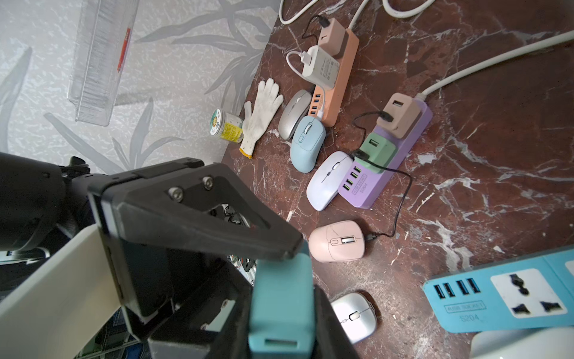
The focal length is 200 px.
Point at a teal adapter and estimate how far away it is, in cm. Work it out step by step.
Position in the image: (280, 310)
Endpoints: (250, 300), (314, 300)
Size in pixels = 314 - 250 = 64 px
Physical size ≈ 2.5 cm
Depth = focal length × physical size / size in pixels = 200 × 2.5 / 64 = 7.8 cm
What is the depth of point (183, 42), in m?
0.56
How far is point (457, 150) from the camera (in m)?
0.25
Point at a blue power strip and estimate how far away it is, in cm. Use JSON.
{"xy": [459, 314], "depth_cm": 21.1}
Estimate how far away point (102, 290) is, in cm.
10.0
